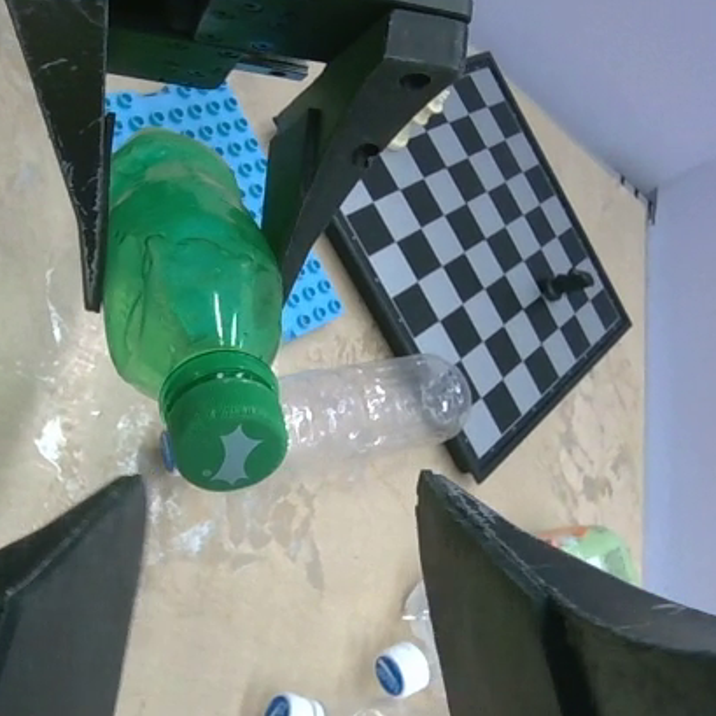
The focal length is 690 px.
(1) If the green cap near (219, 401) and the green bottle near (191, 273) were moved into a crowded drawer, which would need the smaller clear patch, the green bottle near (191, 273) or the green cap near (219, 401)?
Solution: The green cap.
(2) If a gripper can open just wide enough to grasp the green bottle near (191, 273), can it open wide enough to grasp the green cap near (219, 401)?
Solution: Yes.
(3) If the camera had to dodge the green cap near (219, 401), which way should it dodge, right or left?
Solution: Right.
